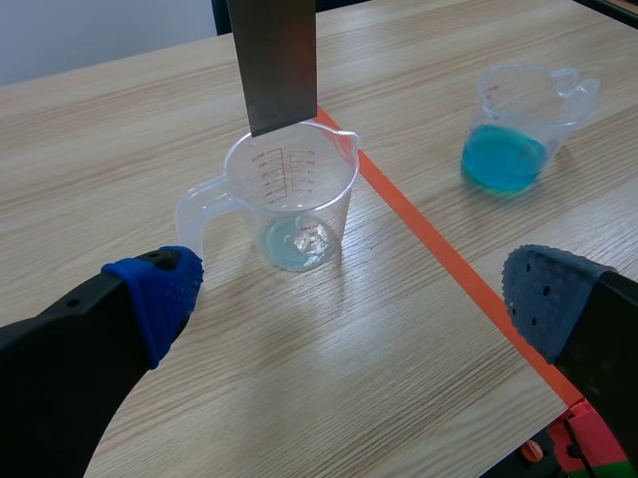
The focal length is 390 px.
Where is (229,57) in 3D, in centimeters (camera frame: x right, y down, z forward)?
(-12.3, -25.3, 51.9)

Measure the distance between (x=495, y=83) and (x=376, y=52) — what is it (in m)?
0.223

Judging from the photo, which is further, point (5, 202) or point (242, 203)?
point (5, 202)

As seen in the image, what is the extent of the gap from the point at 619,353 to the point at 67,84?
0.590 meters

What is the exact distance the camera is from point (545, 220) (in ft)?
1.143

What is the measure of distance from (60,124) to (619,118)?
0.630m

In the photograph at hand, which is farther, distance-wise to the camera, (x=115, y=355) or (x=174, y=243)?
(x=174, y=243)

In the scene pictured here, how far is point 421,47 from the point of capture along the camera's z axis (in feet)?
1.769

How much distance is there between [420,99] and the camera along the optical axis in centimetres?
46.2

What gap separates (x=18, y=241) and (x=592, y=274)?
0.406 meters

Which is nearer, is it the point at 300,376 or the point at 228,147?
the point at 300,376

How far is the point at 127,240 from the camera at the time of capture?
33.5 cm

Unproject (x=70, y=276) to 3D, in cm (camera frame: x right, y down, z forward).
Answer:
(-20.3, 2.4, 31.3)

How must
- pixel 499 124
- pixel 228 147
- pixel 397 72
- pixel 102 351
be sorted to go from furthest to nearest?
pixel 397 72 > pixel 228 147 > pixel 499 124 > pixel 102 351

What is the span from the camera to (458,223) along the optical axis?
0.346 meters

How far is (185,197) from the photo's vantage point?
10.26 inches

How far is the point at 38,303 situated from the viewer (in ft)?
0.978

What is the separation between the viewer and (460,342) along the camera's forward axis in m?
0.280

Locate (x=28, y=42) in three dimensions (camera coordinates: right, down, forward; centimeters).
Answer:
(-60.0, -41.9, 79.4)

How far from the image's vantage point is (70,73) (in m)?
0.494

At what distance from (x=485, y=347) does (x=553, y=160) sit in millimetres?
232

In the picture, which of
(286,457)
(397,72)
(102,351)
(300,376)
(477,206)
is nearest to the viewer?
(102,351)

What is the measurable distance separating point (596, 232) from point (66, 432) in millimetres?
398
